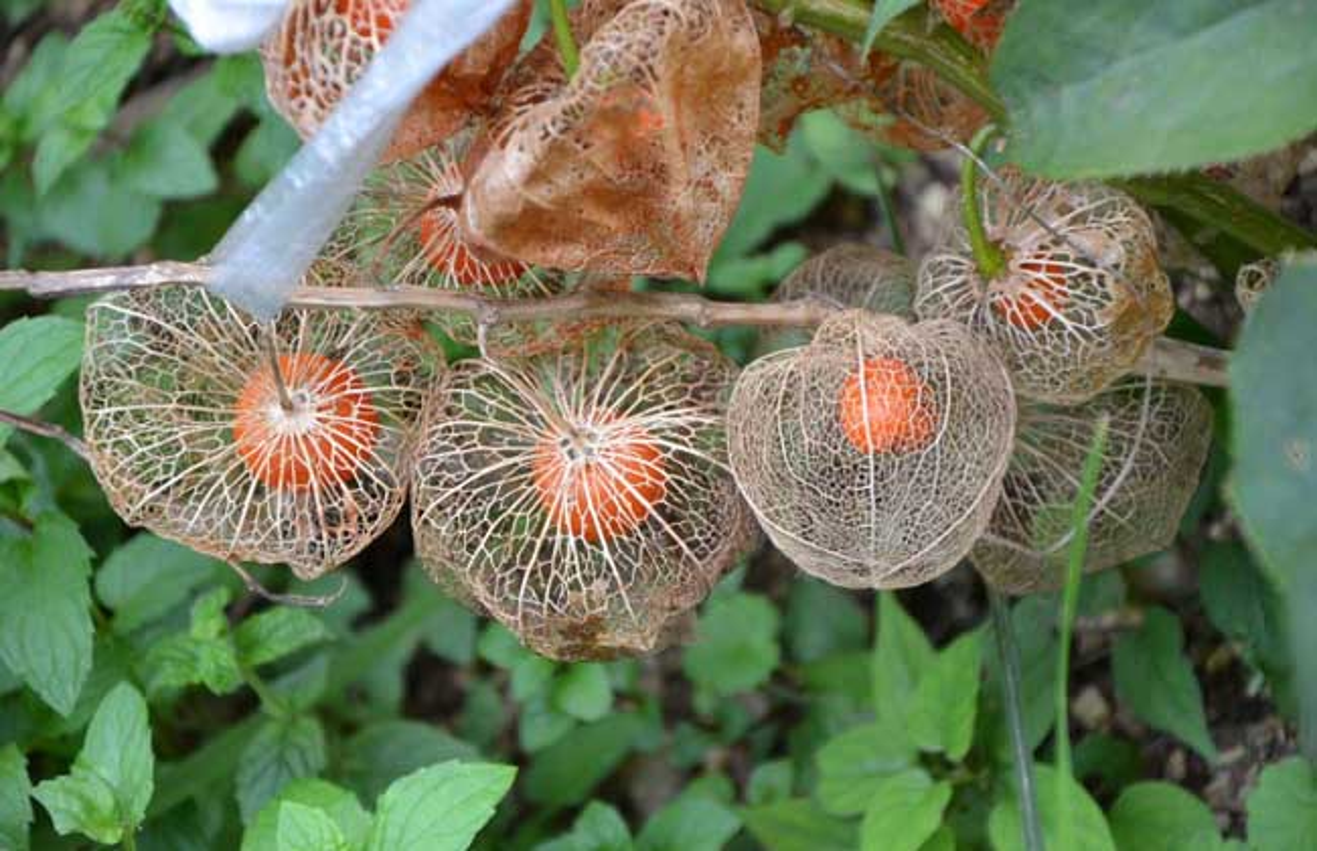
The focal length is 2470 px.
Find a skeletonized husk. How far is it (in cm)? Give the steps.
Pixel: (195, 420)
Opposite edges: (82, 392), (406, 460)
Span in pixels = √((406 − 82)² + (460 − 392)²) = 331 px
Actual span ≈ 4.2 cm
Distance from the camera = focal length × actual span / span in pixels = 2470 × 4.2 / 331 = 31.3 cm
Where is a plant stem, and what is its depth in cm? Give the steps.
Pixel: (975, 215)
Opposite edges: (975, 136), (987, 280)
Span in pixels = √((987 − 975)² + (280 − 136)²) = 144 px
Actual span ≈ 1.8 cm
Distance from the camera = focal length × actual span / span in pixels = 2470 × 1.8 / 144 = 30.9 cm
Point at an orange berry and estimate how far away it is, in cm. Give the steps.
Pixel: (308, 424)
Opposite edges: (236, 446), (373, 404)
Span in pixels = √((373 − 236)² + (446 − 404)²) = 143 px
Actual span ≈ 1.8 cm
Distance from the camera = focal length × actual span / span in pixels = 2470 × 1.8 / 143 = 31.1 cm
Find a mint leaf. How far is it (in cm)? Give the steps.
Pixel: (1161, 681)
Opposite edges: (1139, 629), (1206, 758)
Span in pixels = √((1206 − 1139)² + (758 − 629)²) = 145 px
Actual span ≈ 2.2 cm
Distance from the camera = focal length × actual span / span in pixels = 2470 × 2.2 / 145 = 37.5 cm
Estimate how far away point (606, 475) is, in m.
0.306
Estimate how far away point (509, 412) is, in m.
0.313
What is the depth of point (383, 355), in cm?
31.4
